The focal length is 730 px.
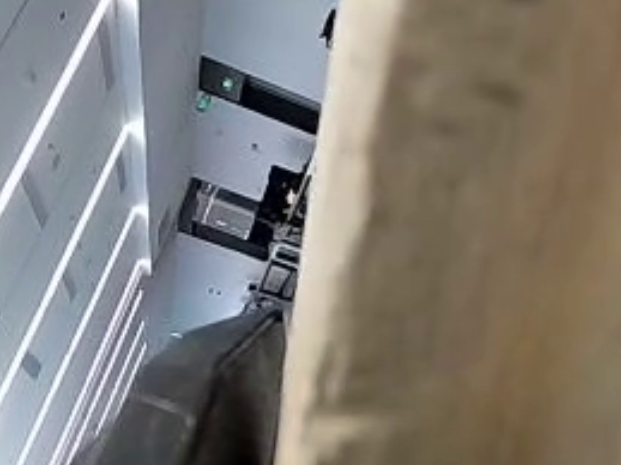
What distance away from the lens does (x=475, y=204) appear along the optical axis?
5.0 centimetres

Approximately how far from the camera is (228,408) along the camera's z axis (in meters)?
0.065

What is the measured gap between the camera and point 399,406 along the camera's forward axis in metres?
0.052

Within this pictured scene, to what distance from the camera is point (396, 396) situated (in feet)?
0.171

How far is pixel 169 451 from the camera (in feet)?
0.199

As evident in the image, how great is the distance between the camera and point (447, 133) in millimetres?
49

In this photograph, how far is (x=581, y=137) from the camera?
4.8 centimetres

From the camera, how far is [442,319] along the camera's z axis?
0.168 feet

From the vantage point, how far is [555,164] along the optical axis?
1.91 inches
